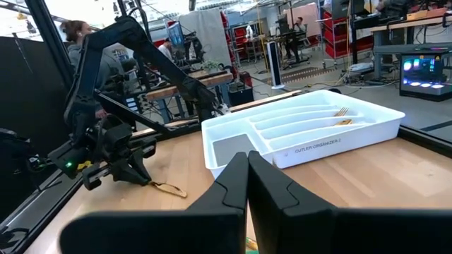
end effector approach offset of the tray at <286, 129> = 15.5 inches.
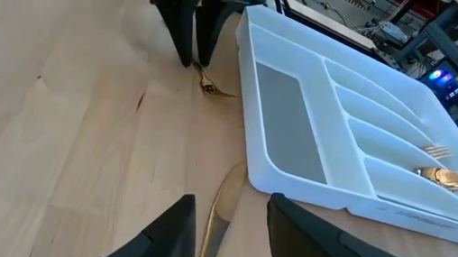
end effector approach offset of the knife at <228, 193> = 5.9 inches.
